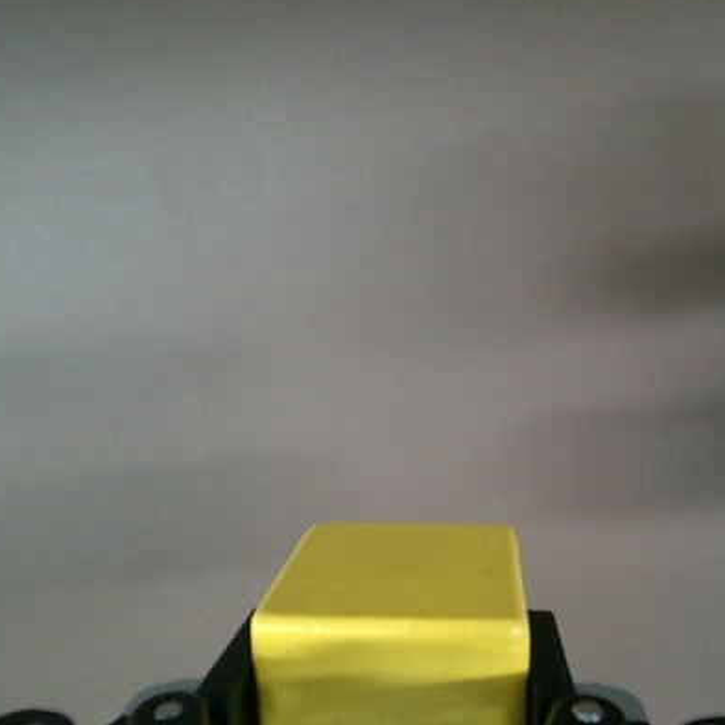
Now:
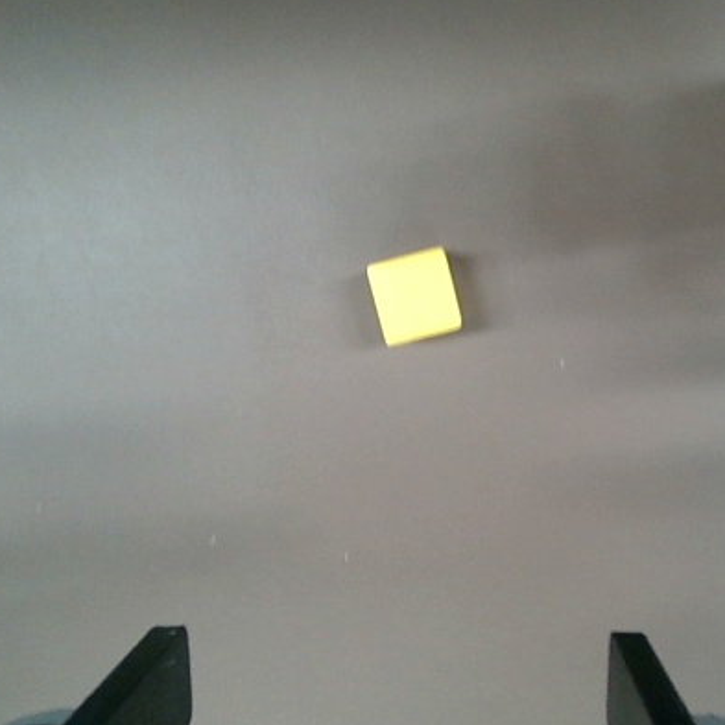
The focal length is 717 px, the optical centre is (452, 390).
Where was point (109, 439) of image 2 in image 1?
[34, 594]
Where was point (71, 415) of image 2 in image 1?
out of view
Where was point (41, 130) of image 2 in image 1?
out of view
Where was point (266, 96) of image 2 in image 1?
[214, 115]
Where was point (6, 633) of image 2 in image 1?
out of view
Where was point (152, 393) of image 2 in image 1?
[85, 534]
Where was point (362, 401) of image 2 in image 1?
hidden
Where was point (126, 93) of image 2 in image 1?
[10, 118]
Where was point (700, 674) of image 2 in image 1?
out of view
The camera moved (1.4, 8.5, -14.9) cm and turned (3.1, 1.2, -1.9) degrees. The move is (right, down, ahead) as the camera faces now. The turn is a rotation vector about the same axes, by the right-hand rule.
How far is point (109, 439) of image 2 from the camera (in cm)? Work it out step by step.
In image 1: (34, 594)
Lens distortion: small
Without the rotation = (34, 594) rotated by (-3.1, -1.2, 1.9) degrees = (-1, 625)
Shift in y = 625 − 439 = 186 px
Pixels from centre = 625 − 390 = 235 px
Depth = (focal length × move down − pixels from centre × move ahead) ÷ shift = (717 × 8.5 − 235 × (-14.9)) ÷ 186 = (6094.5 − (-3501.5)) ÷ 186 = 9596 ÷ 186 = 51.6 cm
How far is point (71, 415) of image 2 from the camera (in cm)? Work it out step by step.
In image 1: out of view, so can't triangulate
Estimated depth ≈ 51.1 cm
